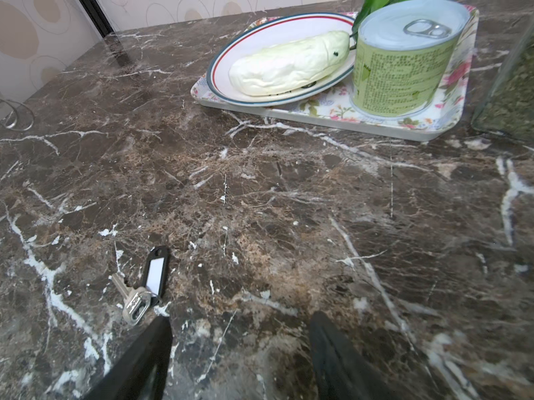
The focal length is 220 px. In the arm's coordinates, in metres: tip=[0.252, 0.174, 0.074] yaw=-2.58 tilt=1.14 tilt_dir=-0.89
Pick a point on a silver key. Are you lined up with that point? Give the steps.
Silver key: pixel (132, 300)
Going straight down, the gripper lands at: (265, 347)
Error right in the image ~ -0.105 m
Error up in the image ~ 0.032 m
Image right, in the arm's axes = (cos(yaw), sin(yaw)) = (cos(-2.58), sin(-2.58)) = (-0.846, -0.533)
Image up, in the arm's axes = (-sin(yaw), cos(yaw)) = (0.533, -0.846)
Move = error right * image right + error up * image up = -0.105 * (-0.846, -0.533) + 0.032 * (0.533, -0.846) = (0.106, 0.029) m
Goal = tip + move = (0.252, 0.174) + (0.106, 0.029) = (0.358, 0.203) m
Length of the move = sqrt(0.106**2 + 0.029**2) = 0.110 m
Lined up (within 0.02 m)? 0.110 >= 0.02, so no
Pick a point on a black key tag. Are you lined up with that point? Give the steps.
Black key tag: pixel (157, 269)
Going straight down, the gripper lands at: (265, 347)
Error right in the image ~ -0.089 m
Error up in the image ~ 0.055 m
Image right, in the arm's axes = (cos(yaw), sin(yaw)) = (cos(-2.58), sin(-2.58)) = (-0.846, -0.533)
Image up, in the arm's axes = (-sin(yaw), cos(yaw)) = (0.533, -0.846)
Move = error right * image right + error up * image up = -0.089 * (-0.846, -0.533) + 0.055 * (0.533, -0.846) = (0.105, 0.001) m
Goal = tip + move = (0.252, 0.174) + (0.105, 0.001) = (0.357, 0.175) m
Length of the move = sqrt(0.105**2 + 0.001**2) = 0.105 m
Lined up (within 0.02 m)? 0.105 >= 0.02, so no
